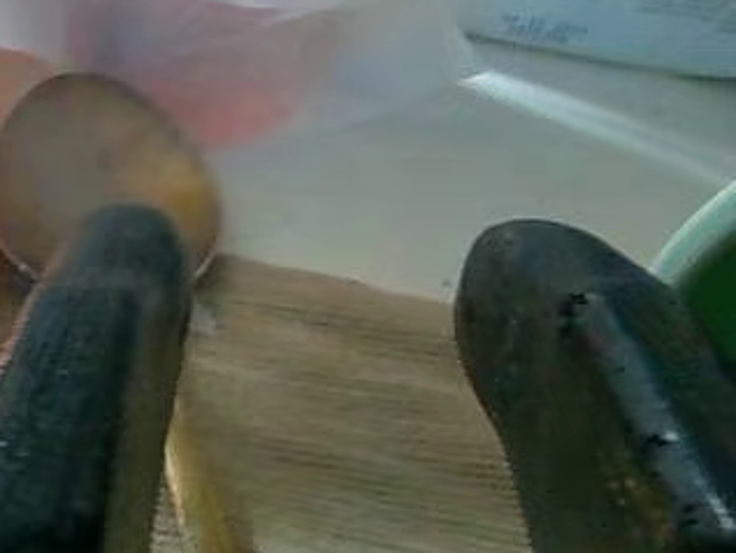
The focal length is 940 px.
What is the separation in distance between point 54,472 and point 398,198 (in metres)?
0.14

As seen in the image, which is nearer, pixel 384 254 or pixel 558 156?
pixel 384 254

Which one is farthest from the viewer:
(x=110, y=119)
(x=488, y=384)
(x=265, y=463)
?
(x=110, y=119)

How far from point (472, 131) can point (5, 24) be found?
111 mm

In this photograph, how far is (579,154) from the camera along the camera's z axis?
0.22 m

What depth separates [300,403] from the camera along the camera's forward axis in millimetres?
141

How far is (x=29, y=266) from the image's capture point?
5.66 inches

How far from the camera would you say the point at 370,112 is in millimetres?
212

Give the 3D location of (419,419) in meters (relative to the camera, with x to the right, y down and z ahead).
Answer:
(0.007, 0.021, 0.144)

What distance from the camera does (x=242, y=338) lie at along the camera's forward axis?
5.88 inches

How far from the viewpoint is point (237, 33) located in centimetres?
16.8

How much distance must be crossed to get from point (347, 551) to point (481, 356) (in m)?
0.03

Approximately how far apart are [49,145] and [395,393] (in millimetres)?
76

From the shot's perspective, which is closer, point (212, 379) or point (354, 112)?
point (212, 379)

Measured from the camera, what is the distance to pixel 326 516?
0.13 metres

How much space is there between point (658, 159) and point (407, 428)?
11.6cm

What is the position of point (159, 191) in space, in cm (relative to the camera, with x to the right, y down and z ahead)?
(-3.8, -1.5, 16.7)

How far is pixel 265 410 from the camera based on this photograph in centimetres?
13.9

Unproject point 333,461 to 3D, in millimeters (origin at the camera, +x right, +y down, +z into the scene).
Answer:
(-5, 26, 134)

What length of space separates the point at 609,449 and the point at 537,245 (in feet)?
0.10

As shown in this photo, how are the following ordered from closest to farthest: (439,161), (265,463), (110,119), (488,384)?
(488,384) < (265,463) < (110,119) < (439,161)

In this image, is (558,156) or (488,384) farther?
(558,156)

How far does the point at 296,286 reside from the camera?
162 mm
